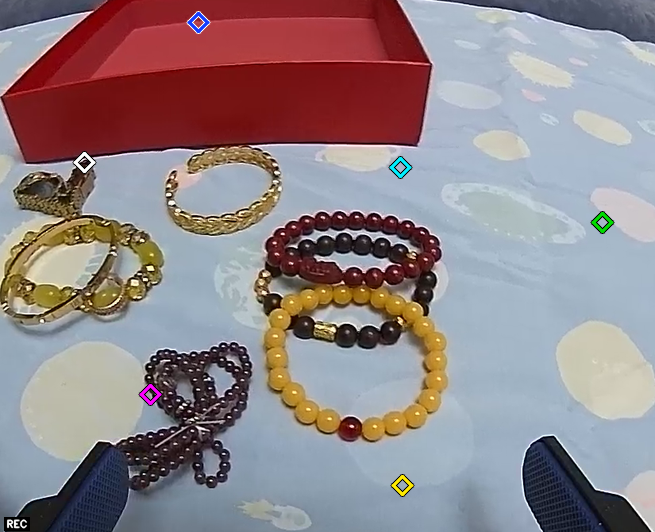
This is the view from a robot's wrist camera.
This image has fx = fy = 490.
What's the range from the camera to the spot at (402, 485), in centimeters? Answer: Roughly 13.9 cm
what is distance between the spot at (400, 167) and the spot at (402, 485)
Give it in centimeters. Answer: Roughly 16.5 cm
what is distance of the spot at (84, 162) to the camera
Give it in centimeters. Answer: Roughly 24.2 cm
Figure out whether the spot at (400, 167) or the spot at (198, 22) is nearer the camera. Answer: The spot at (400, 167)
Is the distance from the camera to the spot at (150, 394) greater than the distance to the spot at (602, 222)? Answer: Nope
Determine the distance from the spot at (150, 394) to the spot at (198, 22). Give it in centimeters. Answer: Roughly 38.8 cm
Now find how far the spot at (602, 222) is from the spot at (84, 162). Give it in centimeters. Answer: Roughly 27.9 cm
